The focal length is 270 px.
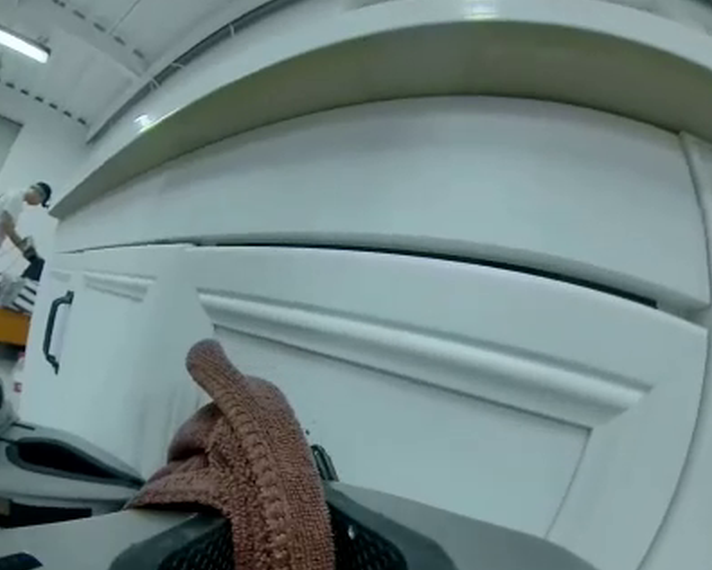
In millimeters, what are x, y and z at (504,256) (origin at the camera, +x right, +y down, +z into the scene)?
(60, -13, 110)

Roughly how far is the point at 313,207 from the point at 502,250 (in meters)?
0.093

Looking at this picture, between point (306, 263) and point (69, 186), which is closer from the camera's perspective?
point (306, 263)

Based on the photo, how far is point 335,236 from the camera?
0.452ft

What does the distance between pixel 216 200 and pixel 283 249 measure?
8.4 cm

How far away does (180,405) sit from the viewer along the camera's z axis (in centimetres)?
13.6

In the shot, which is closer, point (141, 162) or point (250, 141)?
point (250, 141)

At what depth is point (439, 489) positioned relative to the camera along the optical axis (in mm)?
90

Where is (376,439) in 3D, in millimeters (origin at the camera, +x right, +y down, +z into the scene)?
(11, 64, 104)

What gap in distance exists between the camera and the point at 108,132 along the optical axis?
2255 mm

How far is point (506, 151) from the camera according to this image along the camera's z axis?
12.5cm

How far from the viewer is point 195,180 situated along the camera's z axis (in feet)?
0.665

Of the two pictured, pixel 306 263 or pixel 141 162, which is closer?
pixel 306 263

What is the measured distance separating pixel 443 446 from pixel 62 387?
451 mm

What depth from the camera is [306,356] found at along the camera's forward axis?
0.125 meters

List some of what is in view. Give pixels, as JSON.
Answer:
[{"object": "brown cloth", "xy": [252, 484]}]

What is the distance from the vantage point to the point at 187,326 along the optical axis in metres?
0.152

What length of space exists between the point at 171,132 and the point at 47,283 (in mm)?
514
